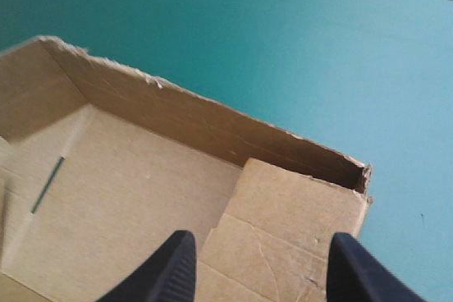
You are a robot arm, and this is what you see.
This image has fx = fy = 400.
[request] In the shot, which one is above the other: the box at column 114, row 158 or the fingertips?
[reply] The box at column 114, row 158
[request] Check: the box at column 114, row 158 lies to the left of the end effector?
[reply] Yes
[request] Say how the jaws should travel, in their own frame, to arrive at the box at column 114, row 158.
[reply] 0.139 meters left, 0.070 meters down and 0.262 meters forward
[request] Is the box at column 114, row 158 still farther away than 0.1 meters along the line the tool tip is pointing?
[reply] Yes
